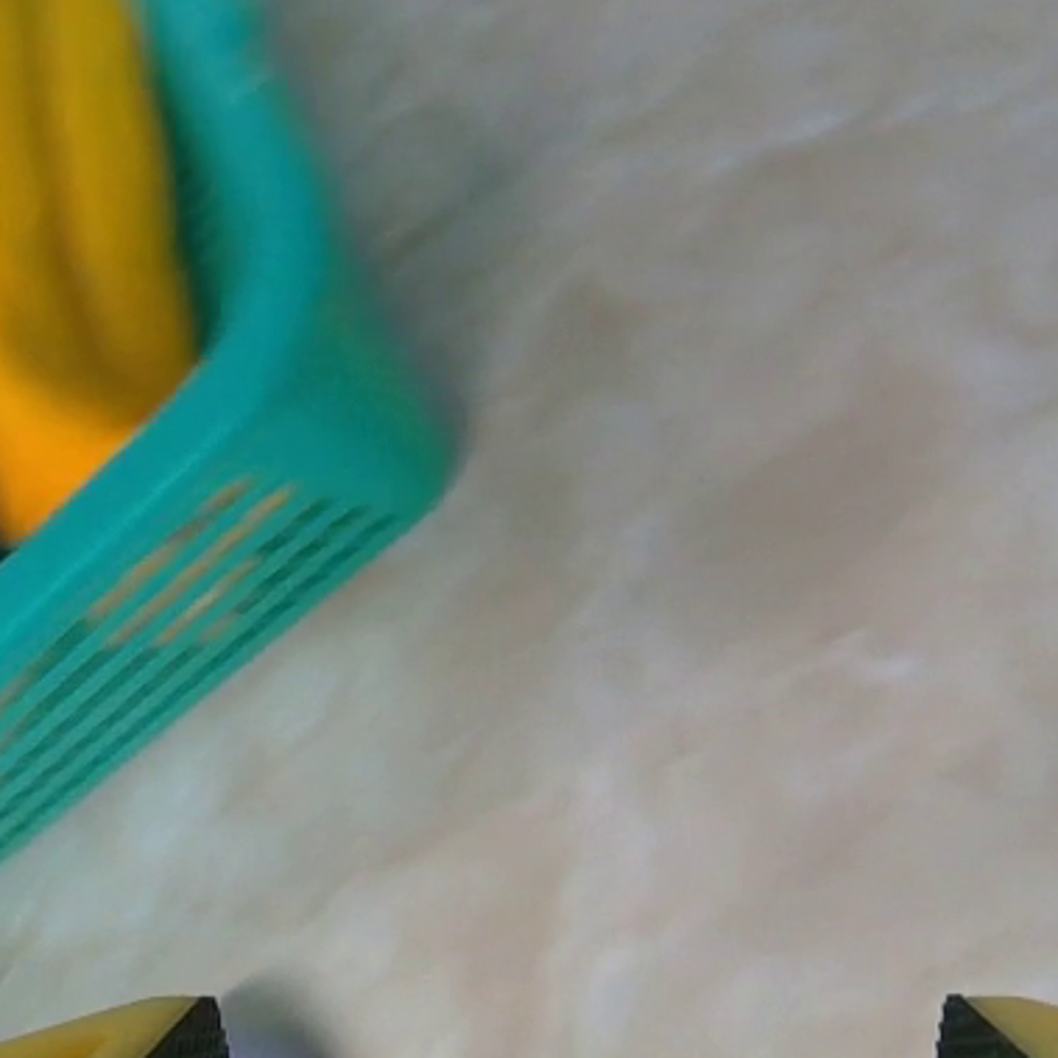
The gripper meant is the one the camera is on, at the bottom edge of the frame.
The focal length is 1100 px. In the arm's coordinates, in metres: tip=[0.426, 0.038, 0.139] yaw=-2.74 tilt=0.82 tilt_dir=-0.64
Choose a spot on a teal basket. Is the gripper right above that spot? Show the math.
Teal basket: at (294, 456)
Going straight down, the gripper lands at: (906, 965)
Error right in the image: about -0.086 m
Error up in the image: about 0.091 m
Image right, in the arm's axes = (cos(yaw), sin(yaw)) = (cos(-2.74), sin(-2.74)) = (-0.920, -0.391)
Image up, in the arm's axes = (-sin(yaw), cos(yaw)) = (0.391, -0.920)
Move = error right * image right + error up * image up = -0.086 * (-0.920, -0.391) + 0.091 * (0.391, -0.920) = (0.115, -0.050) m
Goal = tip + move = (0.426, 0.038) + (0.115, -0.050) = (0.541, -0.012) m
Distance to move = sqrt(0.115^2 + (-0.050)^2) = 0.125 m
Lined up (within 0.02 m)? 0.125 >= 0.02, so no
